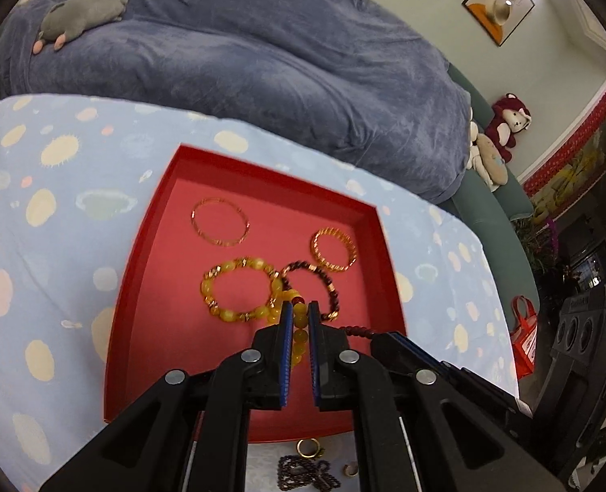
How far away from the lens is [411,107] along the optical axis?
37.94 inches

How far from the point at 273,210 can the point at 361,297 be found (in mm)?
143

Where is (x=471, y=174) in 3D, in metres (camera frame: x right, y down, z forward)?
(1.010, -0.423, 1.190)

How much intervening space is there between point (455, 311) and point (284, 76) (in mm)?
791

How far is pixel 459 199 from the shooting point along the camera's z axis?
1.05 meters

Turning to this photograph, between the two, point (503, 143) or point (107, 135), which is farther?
point (503, 143)

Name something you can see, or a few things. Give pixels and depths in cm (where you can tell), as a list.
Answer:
- dark red bead bracelet (355, 331)
- red tray (384, 259): 26.6 cm
- dark purple bead strand (308, 476)
- yellow bead bracelet (297, 344)
- thin bangle (220, 227)
- small earring (351, 470)

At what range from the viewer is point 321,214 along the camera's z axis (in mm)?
306

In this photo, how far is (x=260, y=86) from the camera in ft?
2.07

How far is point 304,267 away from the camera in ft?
0.85

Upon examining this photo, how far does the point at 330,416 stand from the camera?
0.614 feet

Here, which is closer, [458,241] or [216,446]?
[216,446]

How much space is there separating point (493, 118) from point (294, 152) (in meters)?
2.14

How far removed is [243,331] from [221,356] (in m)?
0.03

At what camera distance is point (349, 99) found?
2.634 ft

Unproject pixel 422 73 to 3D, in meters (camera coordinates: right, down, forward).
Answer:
(0.648, -0.922, 0.980)

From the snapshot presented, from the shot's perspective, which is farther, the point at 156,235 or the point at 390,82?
the point at 390,82

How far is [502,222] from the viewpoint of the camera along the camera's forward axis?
3.414 feet
